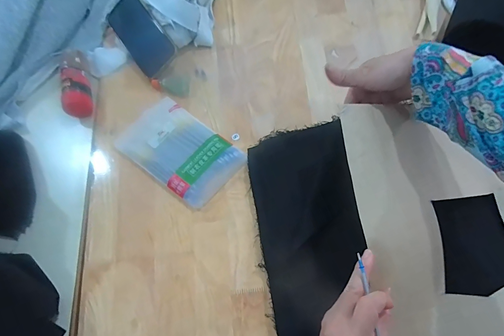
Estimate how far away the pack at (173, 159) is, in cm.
44.9
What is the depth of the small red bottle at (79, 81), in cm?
47.7
